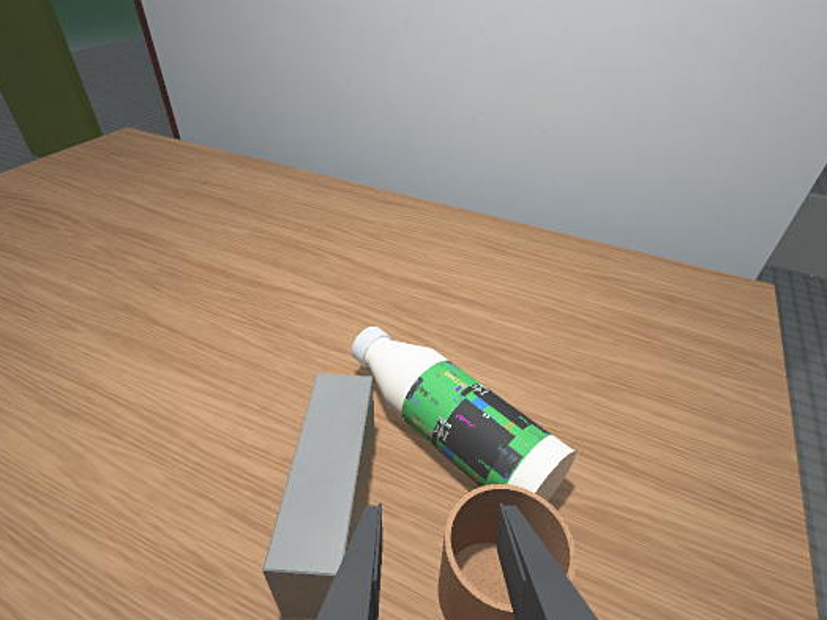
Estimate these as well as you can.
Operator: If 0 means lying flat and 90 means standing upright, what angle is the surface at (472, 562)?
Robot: 0°.
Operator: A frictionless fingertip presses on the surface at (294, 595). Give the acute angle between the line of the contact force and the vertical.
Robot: 90°.
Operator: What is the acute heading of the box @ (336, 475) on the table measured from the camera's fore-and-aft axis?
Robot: 2°.
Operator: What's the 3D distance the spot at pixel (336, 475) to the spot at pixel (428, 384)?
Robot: 88 millimeters.
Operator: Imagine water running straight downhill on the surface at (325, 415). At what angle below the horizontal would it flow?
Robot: 0°.
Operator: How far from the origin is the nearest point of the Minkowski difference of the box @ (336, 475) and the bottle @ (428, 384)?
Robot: 12 millimeters.
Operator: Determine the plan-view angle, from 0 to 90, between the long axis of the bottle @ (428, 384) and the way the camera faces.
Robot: 45°.
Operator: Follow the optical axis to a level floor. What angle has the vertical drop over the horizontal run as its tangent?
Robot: 39°.
